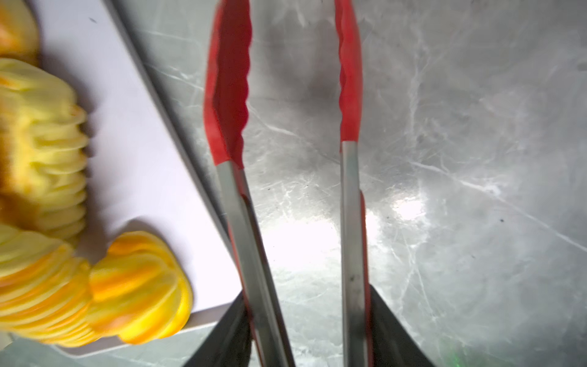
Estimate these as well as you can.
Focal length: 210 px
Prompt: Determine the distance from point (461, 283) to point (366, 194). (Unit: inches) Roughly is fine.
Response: Roughly 4 inches.

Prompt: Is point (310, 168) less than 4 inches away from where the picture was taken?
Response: no

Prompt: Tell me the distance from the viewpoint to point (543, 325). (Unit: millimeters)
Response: Approximately 148 millimeters.

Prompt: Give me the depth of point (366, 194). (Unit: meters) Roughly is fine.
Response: Roughly 0.15 meters from the viewpoint.

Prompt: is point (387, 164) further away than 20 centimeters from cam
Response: no

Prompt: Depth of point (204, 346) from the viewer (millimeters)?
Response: 57 millimeters from the camera.

